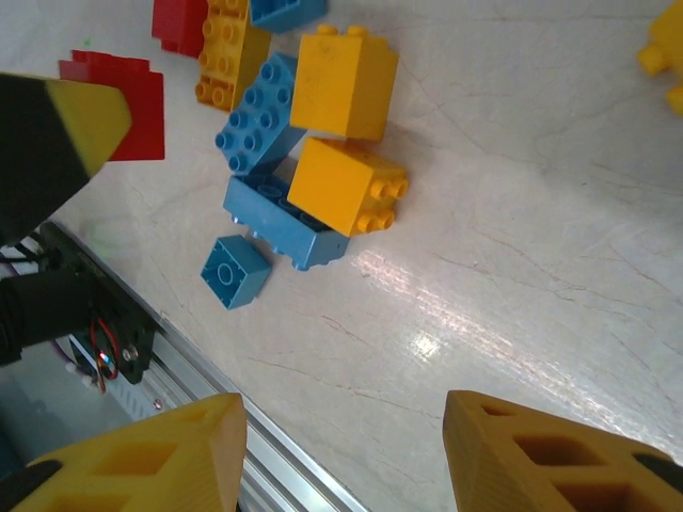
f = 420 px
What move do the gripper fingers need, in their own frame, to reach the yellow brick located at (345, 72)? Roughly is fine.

Right 1 mm; up 65 mm; forward 118 mm

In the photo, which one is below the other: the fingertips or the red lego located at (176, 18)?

The fingertips

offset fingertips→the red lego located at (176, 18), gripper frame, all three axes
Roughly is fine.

Left 89 mm; up 89 mm; forward 190 mm

